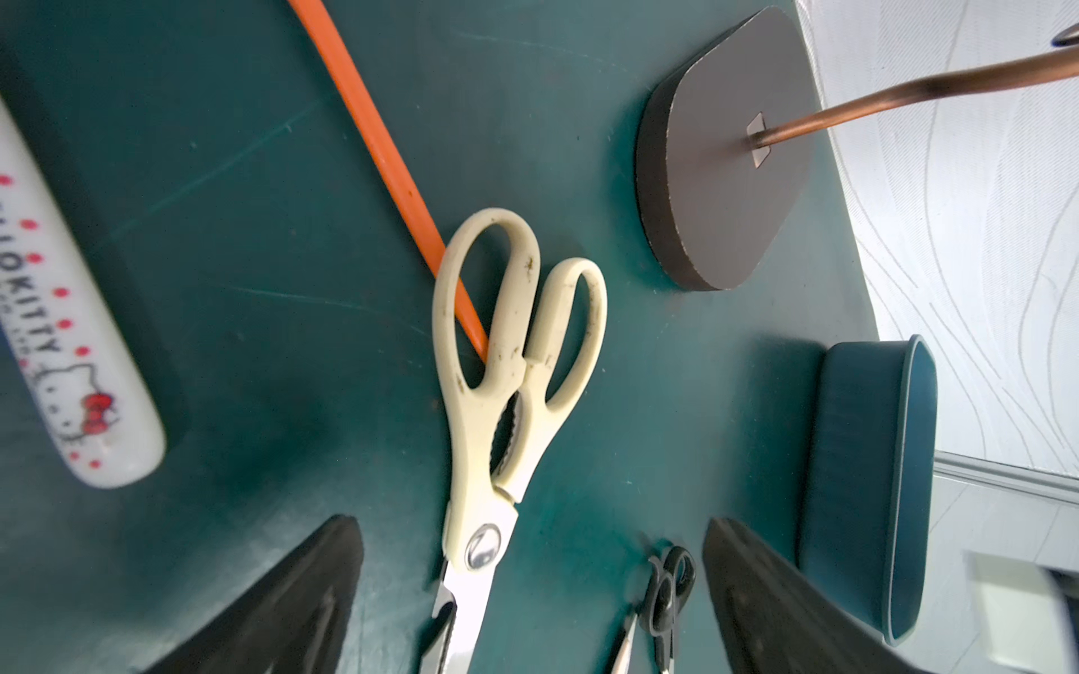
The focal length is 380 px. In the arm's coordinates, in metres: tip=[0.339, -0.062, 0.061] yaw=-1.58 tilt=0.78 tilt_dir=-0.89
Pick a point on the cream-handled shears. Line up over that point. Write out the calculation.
Cream-handled shears: at (468, 432)
Where the gripper would land: (462, 487)
Error right in the image ≈ 0.001 m
Error up in the image ≈ 0.018 m
Image right, in the arm's axes = (cos(yaw), sin(yaw)) = (cos(-1.58), sin(-1.58)) = (-0.009, -1.000)
Image up, in the arm's axes = (-sin(yaw), cos(yaw)) = (1.000, -0.009)
Move = error right × image right + error up × image up = 0.001 × (-0.009, -1.000) + 0.018 × (1.000, -0.009) = (0.018, -0.001) m
Goal = tip + move = (0.339, -0.062) + (0.018, -0.001) = (0.357, -0.063) m
Length of the move = √(0.018² + (-0.001)²) = 0.018 m
Lined up before moving (within 0.02 m)? 0.018 < 0.02, so yes
